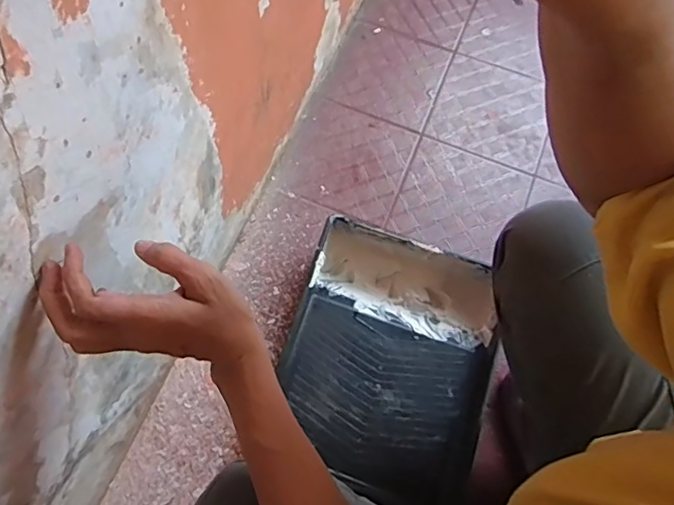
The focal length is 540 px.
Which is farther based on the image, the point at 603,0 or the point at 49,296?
the point at 49,296

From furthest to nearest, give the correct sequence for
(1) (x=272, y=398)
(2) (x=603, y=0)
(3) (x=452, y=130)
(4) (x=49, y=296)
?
(3) (x=452, y=130)
(1) (x=272, y=398)
(4) (x=49, y=296)
(2) (x=603, y=0)

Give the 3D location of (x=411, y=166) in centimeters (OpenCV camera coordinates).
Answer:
(12.4, -14.9, 94.6)

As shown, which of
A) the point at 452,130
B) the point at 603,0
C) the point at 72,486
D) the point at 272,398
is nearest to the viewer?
the point at 603,0

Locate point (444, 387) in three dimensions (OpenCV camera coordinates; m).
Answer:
(0.148, 0.190, 0.778)

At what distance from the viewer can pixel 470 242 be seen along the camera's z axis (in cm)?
90.6

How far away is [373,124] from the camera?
0.963 m

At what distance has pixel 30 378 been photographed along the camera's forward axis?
368 mm

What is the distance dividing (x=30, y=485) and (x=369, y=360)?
1.518 feet

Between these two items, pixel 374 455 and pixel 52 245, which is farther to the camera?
pixel 374 455

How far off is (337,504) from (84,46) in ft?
1.104

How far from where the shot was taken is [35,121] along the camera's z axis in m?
0.267

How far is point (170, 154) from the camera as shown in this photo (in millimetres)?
463

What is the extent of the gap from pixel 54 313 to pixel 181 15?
0.229 metres

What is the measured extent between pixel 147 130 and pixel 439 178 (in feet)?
2.071

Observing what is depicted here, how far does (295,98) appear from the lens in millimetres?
855

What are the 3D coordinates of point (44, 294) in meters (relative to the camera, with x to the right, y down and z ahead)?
(-0.184, 0.026, 0.316)

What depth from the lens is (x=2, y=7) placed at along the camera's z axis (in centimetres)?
21.8

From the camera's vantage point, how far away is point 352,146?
94.3 centimetres

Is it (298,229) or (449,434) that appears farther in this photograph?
(298,229)

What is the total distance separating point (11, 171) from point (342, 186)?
679mm

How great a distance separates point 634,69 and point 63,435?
0.503m

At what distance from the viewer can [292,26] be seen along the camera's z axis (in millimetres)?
652
